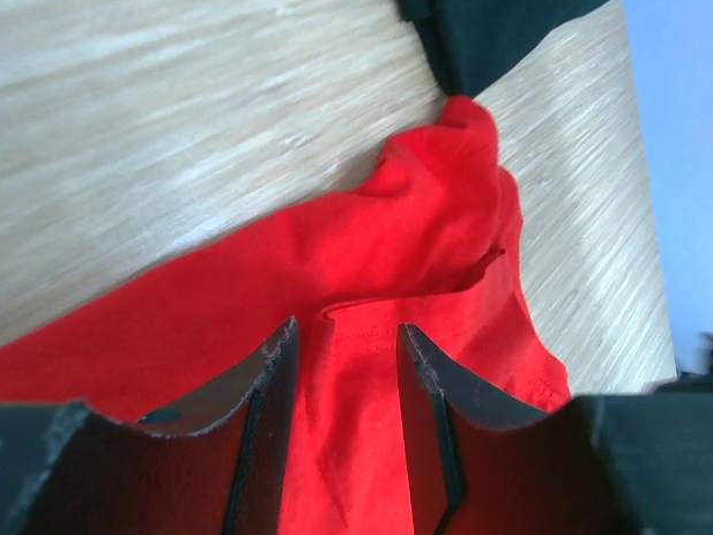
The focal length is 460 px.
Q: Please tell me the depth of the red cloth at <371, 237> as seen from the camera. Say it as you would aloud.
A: Nineteen centimetres.
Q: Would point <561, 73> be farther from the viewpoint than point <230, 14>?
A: Yes.
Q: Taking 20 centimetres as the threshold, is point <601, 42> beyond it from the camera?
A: Yes.
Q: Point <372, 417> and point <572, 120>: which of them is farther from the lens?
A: Point <572, 120>.
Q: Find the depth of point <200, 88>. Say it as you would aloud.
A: Sixteen centimetres.
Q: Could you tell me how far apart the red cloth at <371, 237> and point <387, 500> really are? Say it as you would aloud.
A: Eleven centimetres.
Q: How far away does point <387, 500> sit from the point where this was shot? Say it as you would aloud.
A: Twenty centimetres.
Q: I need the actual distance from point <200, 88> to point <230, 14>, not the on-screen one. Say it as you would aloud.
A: Three centimetres.
